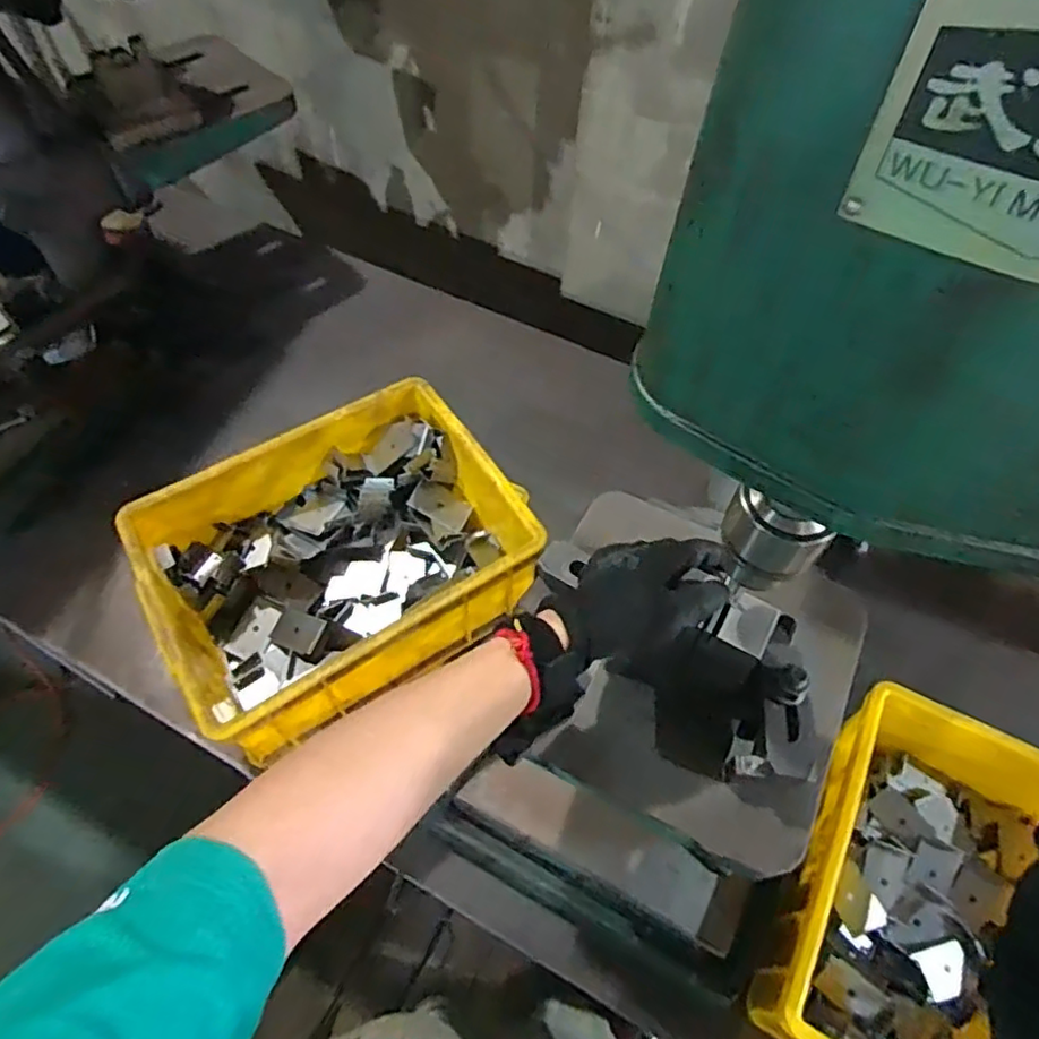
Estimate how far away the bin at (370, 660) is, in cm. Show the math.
Opposite edges: (162, 666), (502, 471)
Actual size ≈ 39.1 cm
Size in pixels = sqrt((502 - 162)^2 + (666 - 471)^2) = 392 px
Focal length ≈ 690 px
Distance = focal length * actual size / size in pixels = 690 * 39.1 / 392 = 68.8 cm
